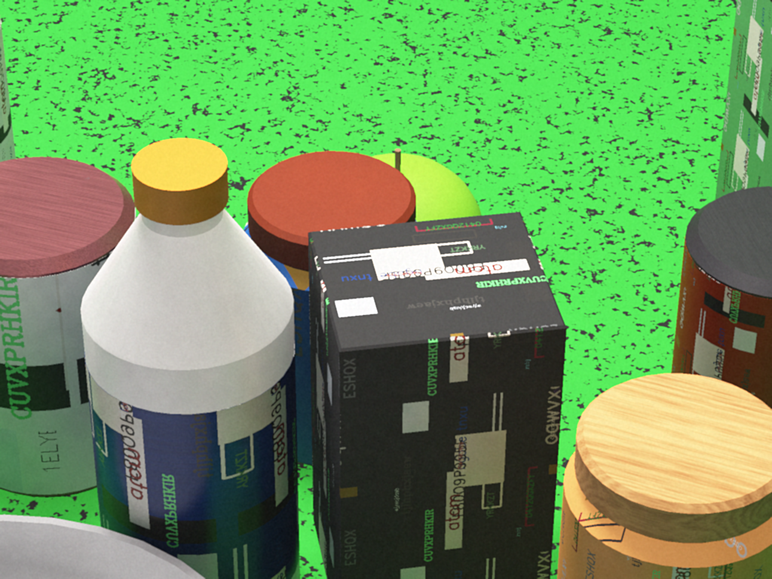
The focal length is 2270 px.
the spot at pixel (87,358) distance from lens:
74.2 cm
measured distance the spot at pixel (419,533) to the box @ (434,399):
5.8 cm
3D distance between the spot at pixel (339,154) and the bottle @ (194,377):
15.9 cm
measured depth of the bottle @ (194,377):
71.9 cm
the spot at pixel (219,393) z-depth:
72.5 cm
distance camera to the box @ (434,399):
73.5 cm
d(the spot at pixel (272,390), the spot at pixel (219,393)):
2.2 cm
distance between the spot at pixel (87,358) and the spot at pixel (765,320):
22.7 cm
